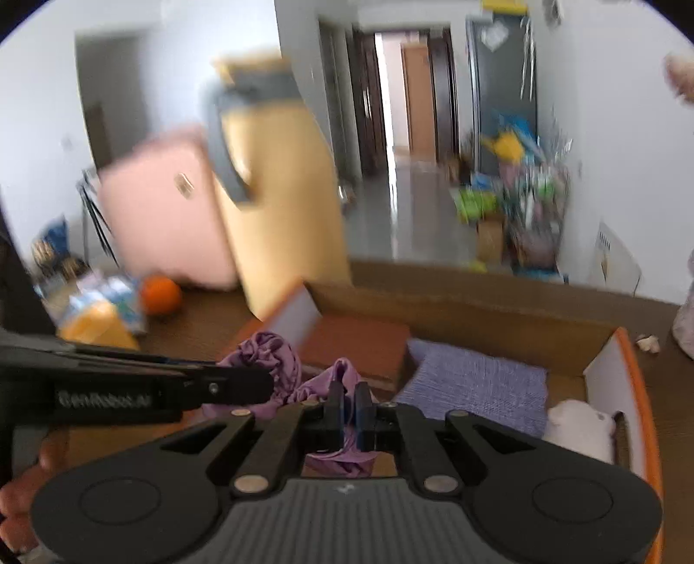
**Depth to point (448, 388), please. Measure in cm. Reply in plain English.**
Seen from the camera, point (448, 388) lies at a depth of 24.3 centimeters.

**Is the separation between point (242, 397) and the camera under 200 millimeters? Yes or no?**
Yes

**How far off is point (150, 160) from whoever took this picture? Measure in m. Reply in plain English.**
In this image, the depth of point (150, 160) is roughly 0.359 meters.

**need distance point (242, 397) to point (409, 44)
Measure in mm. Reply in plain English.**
Measured in 3D, the distance from point (242, 397) to point (409, 44) is 5017 millimeters.

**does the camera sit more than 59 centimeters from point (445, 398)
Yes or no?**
No

